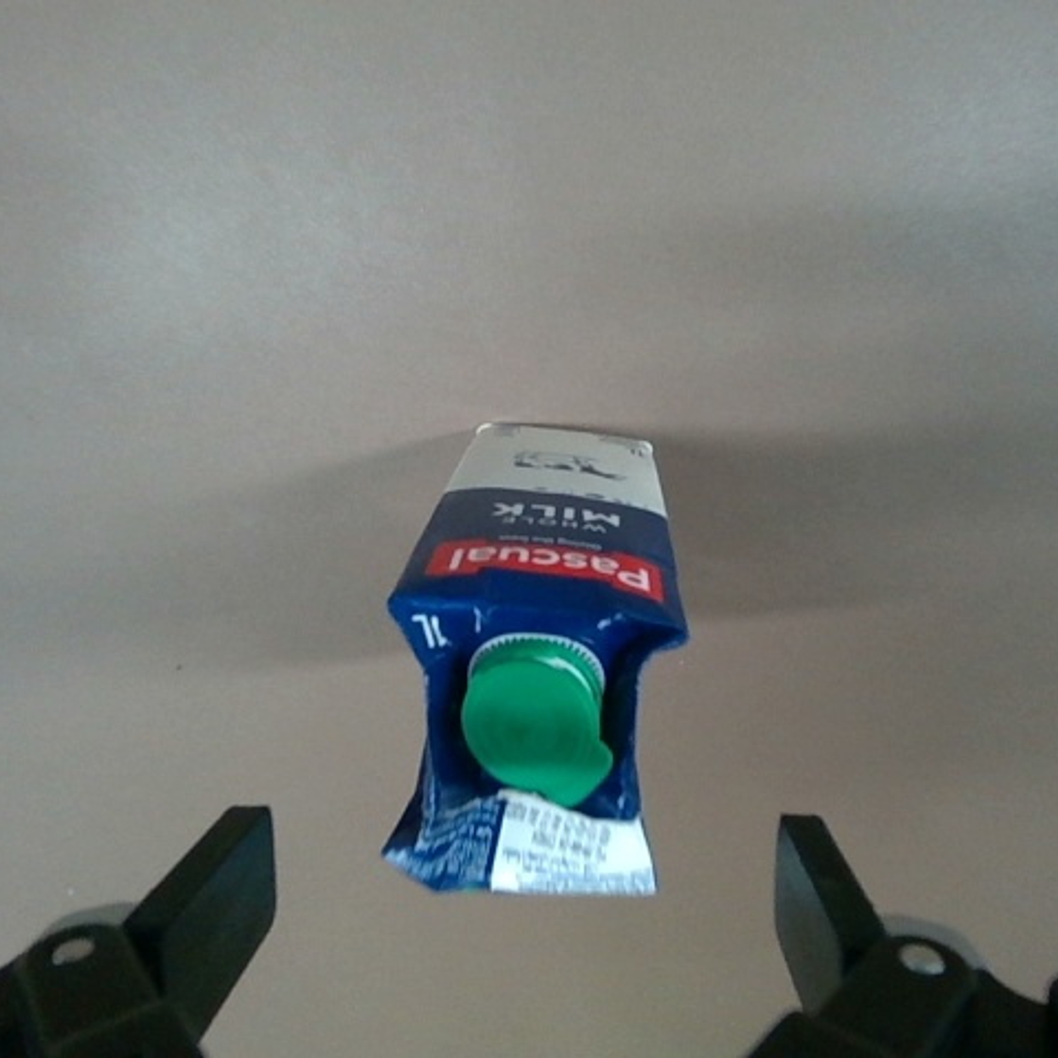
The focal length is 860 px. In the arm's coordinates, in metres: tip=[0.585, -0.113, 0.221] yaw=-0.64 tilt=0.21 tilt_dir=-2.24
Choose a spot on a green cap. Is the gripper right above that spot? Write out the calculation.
Green cap: at (530, 715)
Going straight down, the gripper lands at: (532, 798)
Error right in the picture ≈ 0.000 m
Error up in the picture ≈ 0.020 m
Picture right, in the arm's axes = (cos(yaw), sin(yaw)) = (cos(-0.64), sin(-0.64)) = (0.802, -0.597)
Picture up, in the arm's axes = (-sin(yaw), cos(yaw)) = (0.597, 0.802)
Move = error right * picture right + error up * picture up = 0.000 * (0.802, -0.597) + 0.020 * (0.597, 0.802) = (0.012, 0.016) m
New position = tip + move = (0.585, -0.113) + (0.012, 0.016) = (0.597, -0.097) m
Length of the move = sqrt(0.012^2 + 0.016^2) = 0.02000 m
Lined up (within 0.02 m)? 0.02000 >= 0.02, so no
